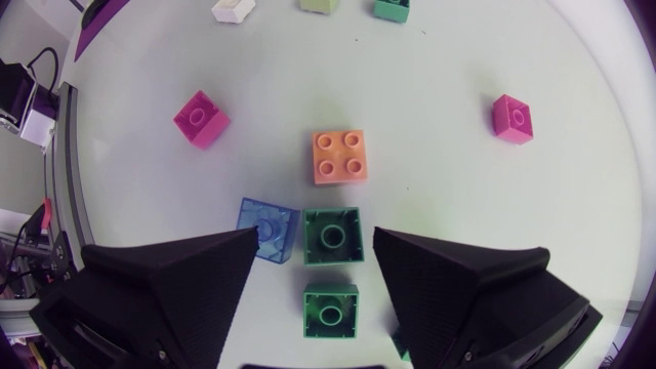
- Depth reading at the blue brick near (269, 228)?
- Estimated at 0.129 metres.
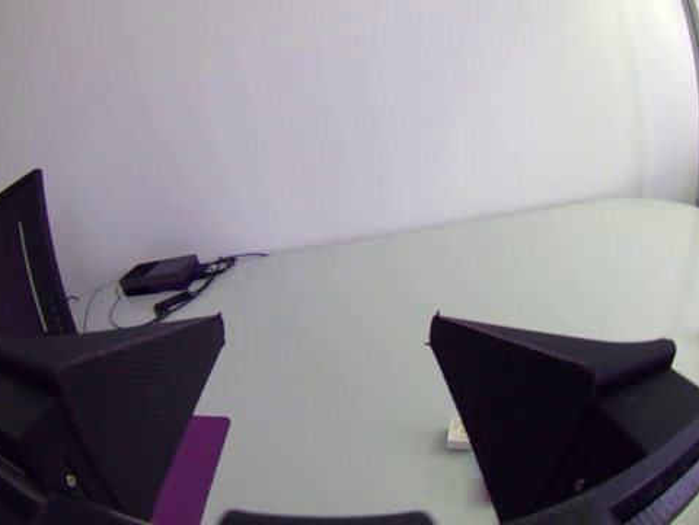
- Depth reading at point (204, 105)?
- Estimated at 0.721 metres.
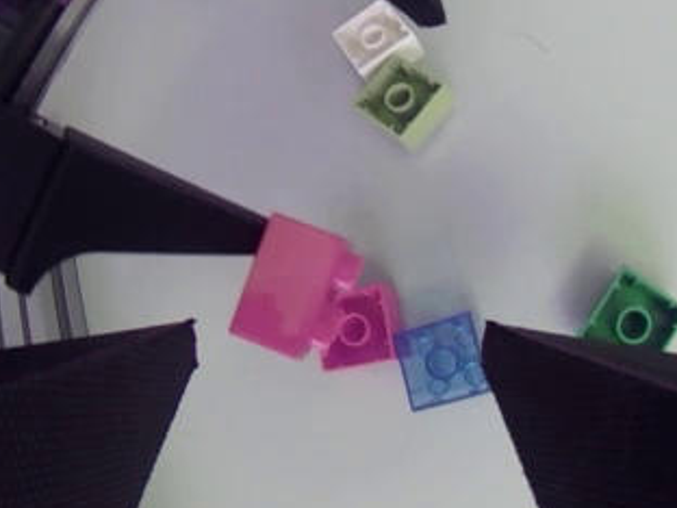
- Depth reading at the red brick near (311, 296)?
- Estimated at 0.112 metres.
